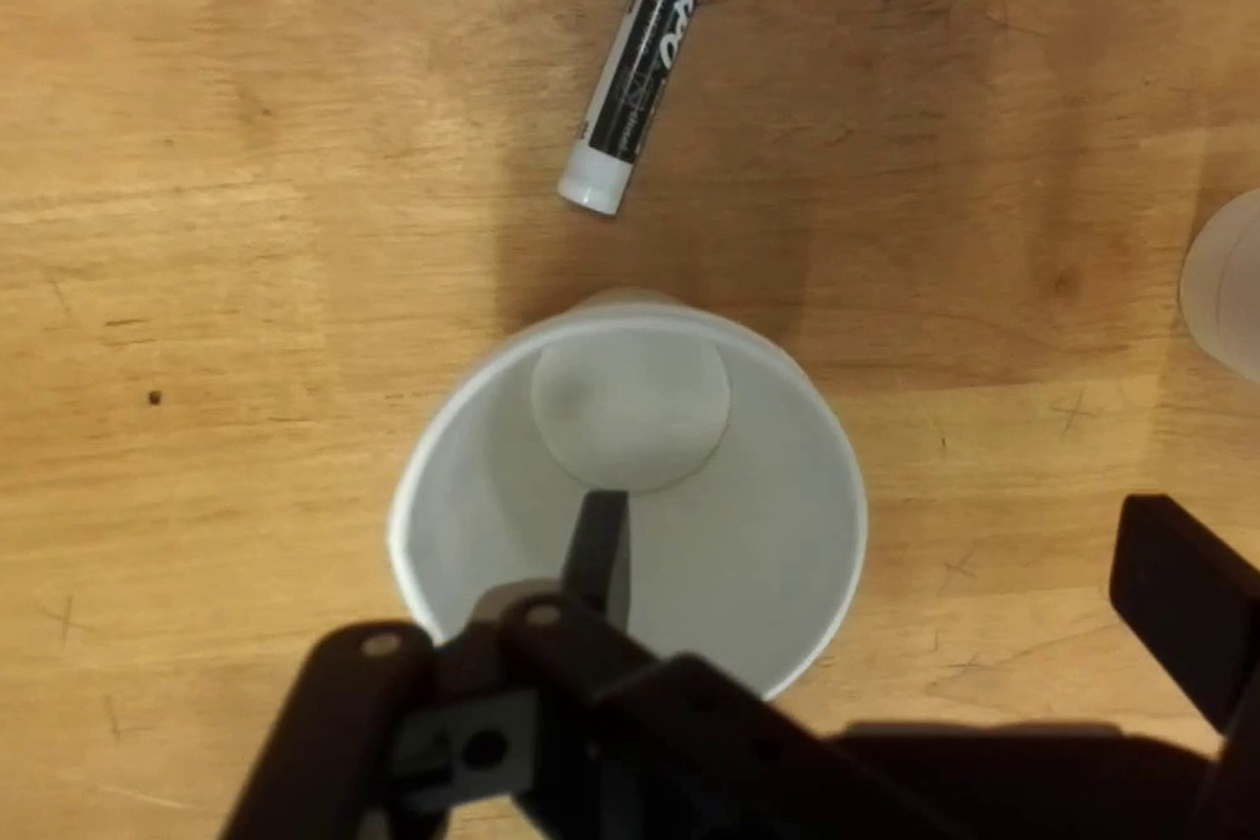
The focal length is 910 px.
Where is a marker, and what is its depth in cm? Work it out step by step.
Location: (654, 27)
Endpoints: (606, 59), (665, 82)
Size in pixels = √((665 - 606)² + (82 - 59)²) = 63 px
Physical size ≈ 1.7 cm
Distance from the camera = focal length × physical size / size in pixels = 910 × 1.7 / 63 = 24.6 cm
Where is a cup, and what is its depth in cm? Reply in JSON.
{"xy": [636, 397], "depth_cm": 28.8}
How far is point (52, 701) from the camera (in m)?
0.304
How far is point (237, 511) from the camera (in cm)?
29.1
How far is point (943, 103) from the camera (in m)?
0.273
